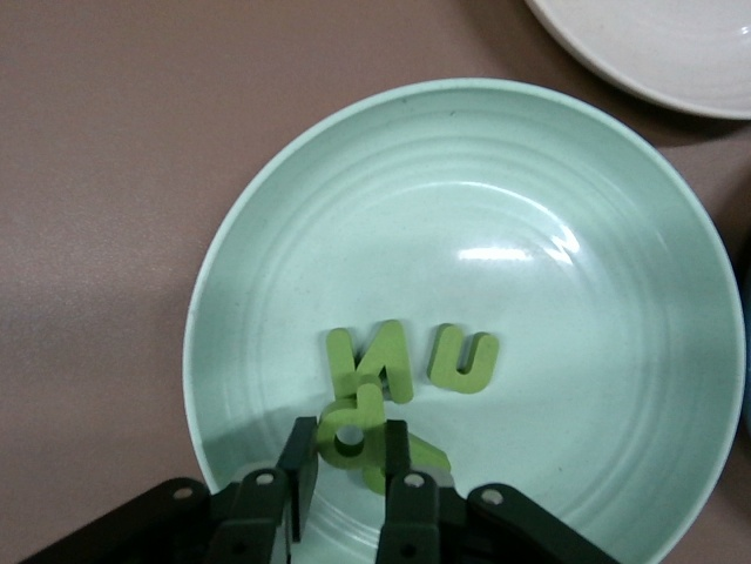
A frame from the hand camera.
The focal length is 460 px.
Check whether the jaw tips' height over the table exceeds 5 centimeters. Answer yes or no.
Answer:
No
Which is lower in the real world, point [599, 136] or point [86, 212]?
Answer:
Point [86, 212]
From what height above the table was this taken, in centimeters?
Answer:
18.1 centimeters
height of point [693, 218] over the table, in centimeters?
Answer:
2.2 centimeters
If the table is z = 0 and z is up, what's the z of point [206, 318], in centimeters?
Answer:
2.5 centimeters
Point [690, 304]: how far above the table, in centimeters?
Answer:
1.7 centimeters
